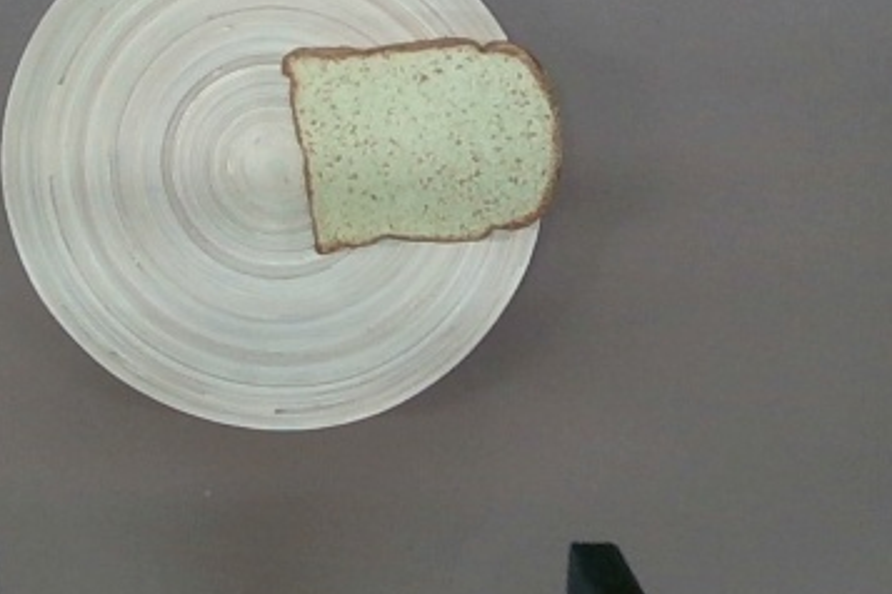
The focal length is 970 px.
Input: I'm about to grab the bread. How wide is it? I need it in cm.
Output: 13.8 cm
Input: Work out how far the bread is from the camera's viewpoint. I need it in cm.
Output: 51.6 cm
